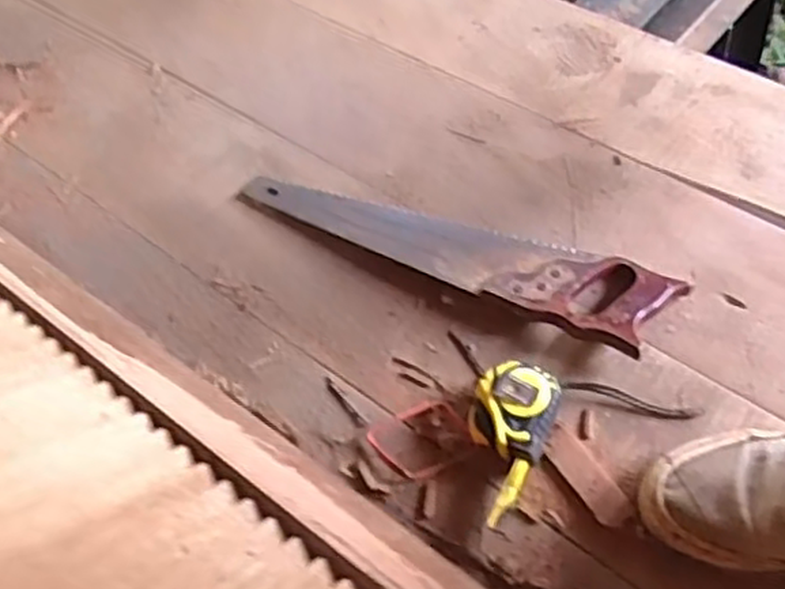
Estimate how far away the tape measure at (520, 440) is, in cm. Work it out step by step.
Edge pixels: (539, 367), (485, 527)
Actual size ≈ 14.1 cm
Size in pixels = √((539 - 485)² + (527 - 367)²) = 169 px
Focal length ≈ 800 px
Distance = focal length × actual size / size in pixels = 800 × 14.1 / 169 = 66.7 cm
